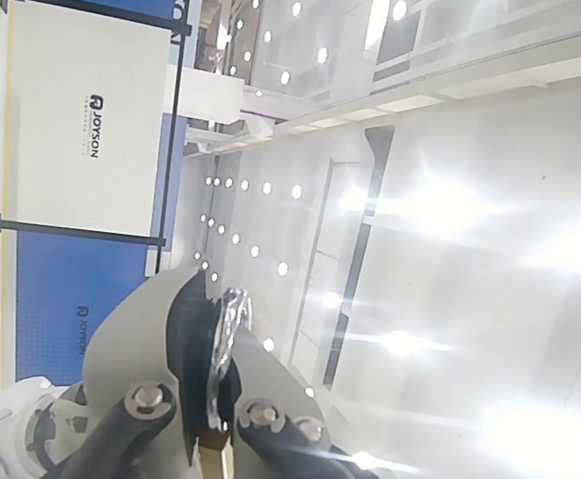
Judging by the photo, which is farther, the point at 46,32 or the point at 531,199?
the point at 531,199

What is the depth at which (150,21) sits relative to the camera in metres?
2.826

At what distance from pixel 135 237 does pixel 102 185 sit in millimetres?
434

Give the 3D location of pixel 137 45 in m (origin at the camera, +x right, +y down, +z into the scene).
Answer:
(-0.996, -1.267, 2.822)

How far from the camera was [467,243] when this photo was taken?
3.522 metres

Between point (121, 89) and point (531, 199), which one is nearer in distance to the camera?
point (121, 89)

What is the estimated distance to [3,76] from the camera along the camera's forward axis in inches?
102.14

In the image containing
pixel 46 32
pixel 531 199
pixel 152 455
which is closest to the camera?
pixel 152 455

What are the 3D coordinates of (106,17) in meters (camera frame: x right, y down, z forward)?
(-1.166, -1.421, 2.738)

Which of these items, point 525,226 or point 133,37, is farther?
point 525,226

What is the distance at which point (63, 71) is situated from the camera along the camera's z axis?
270.6cm

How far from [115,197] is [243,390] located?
10.173ft

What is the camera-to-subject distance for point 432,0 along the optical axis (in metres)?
4.167

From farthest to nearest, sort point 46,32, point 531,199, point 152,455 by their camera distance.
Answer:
point 531,199 → point 46,32 → point 152,455

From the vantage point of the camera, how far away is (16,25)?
2.581 meters

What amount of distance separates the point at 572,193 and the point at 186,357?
326.6 cm

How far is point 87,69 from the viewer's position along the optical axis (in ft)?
9.010

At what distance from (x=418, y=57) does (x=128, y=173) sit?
10.029ft

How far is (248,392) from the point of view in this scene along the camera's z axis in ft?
0.312

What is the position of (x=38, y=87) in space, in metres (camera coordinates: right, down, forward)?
(-1.634, -1.008, 2.673)

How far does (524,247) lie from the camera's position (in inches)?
121.24

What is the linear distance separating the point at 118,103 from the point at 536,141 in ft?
9.225

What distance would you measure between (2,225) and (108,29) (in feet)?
4.865
